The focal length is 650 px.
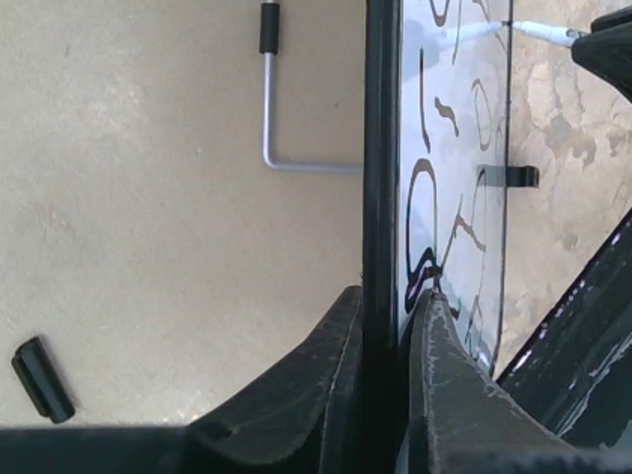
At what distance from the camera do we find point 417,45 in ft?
0.392

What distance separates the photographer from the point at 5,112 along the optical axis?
32.0cm

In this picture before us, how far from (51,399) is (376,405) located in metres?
0.266

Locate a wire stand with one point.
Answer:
(270, 29)

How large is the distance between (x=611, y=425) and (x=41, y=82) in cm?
42.3

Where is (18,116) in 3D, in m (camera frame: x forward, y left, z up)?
(0.322, 0.135, 0.056)

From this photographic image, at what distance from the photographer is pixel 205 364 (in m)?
0.362

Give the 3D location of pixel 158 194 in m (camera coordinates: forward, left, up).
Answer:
(0.344, 0.077, 0.022)

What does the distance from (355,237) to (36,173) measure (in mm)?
165

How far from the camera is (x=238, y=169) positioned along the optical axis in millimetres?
355

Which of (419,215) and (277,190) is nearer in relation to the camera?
(419,215)

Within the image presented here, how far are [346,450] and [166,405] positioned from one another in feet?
0.962

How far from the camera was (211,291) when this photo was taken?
35.8 cm

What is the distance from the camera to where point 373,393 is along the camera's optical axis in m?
0.109

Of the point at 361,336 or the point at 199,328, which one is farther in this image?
the point at 199,328

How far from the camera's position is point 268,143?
14.07 inches

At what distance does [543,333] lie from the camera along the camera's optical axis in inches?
16.88

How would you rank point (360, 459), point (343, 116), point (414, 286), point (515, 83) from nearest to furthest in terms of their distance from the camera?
point (360, 459), point (414, 286), point (343, 116), point (515, 83)
